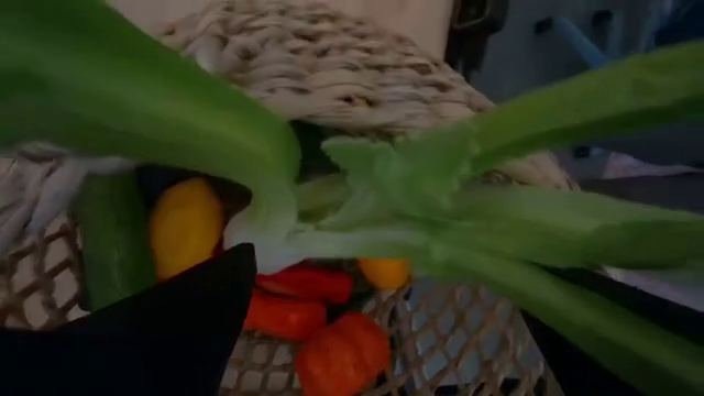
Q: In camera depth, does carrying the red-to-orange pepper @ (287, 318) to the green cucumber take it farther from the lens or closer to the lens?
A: Closer
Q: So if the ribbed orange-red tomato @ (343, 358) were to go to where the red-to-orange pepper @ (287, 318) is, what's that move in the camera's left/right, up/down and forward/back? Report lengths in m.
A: 0.049 metres to the left / 0.027 metres up / 0.018 metres forward
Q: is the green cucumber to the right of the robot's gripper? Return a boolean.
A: False
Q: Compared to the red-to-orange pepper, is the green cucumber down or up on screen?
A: Up
